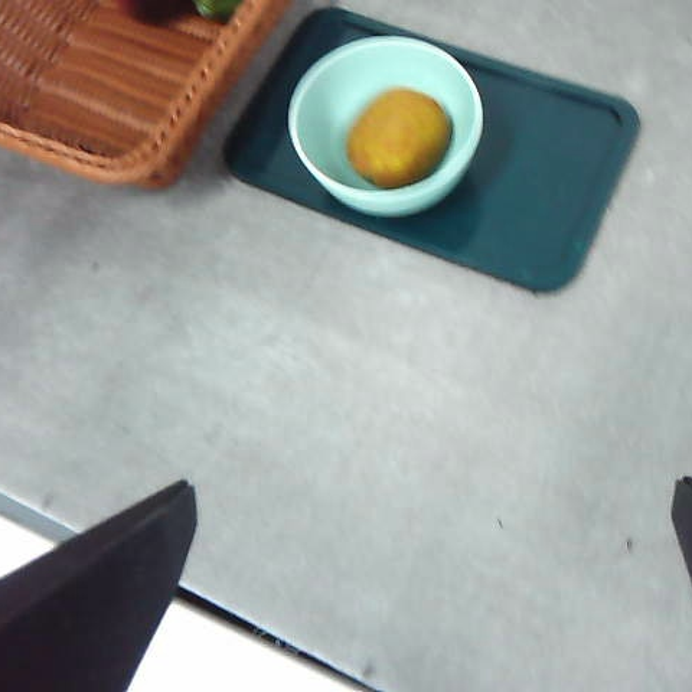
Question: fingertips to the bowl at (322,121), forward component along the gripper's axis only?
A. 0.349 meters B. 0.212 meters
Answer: A

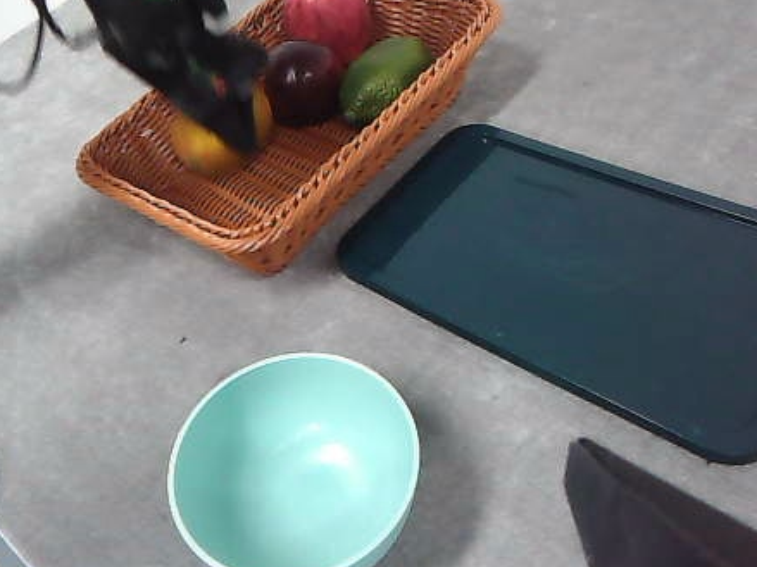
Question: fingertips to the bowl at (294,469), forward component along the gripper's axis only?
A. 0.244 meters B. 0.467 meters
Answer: A

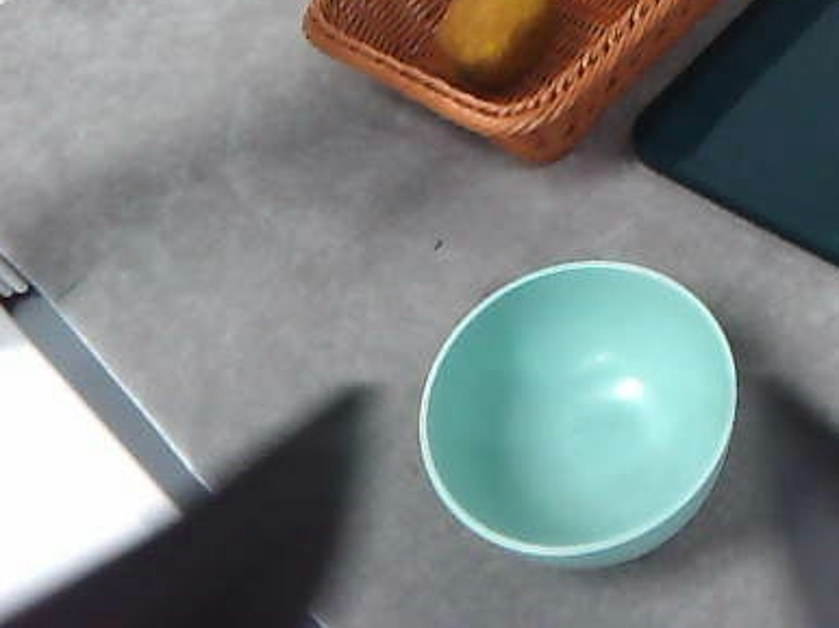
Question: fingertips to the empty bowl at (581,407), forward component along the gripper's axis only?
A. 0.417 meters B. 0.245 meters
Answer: B

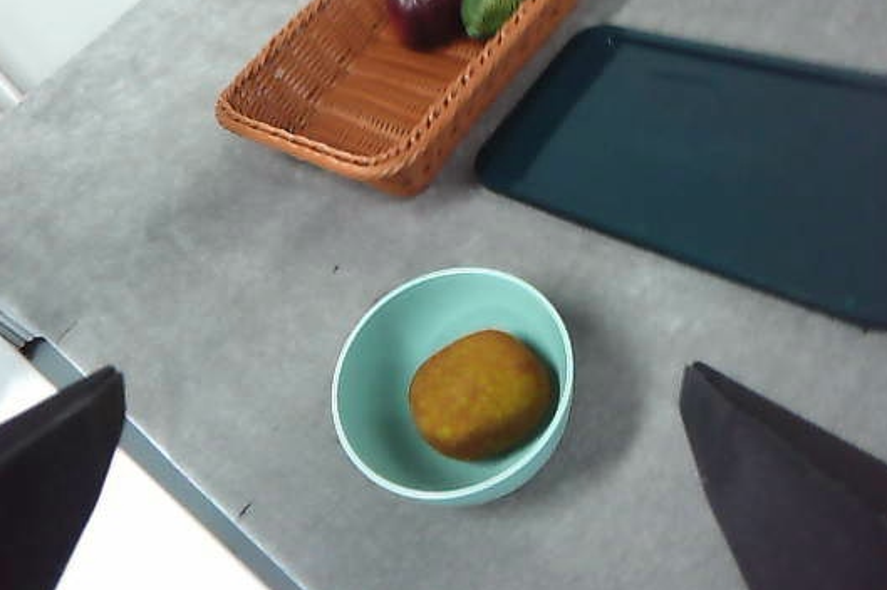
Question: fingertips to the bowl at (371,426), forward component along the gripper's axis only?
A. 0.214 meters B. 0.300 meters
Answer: A

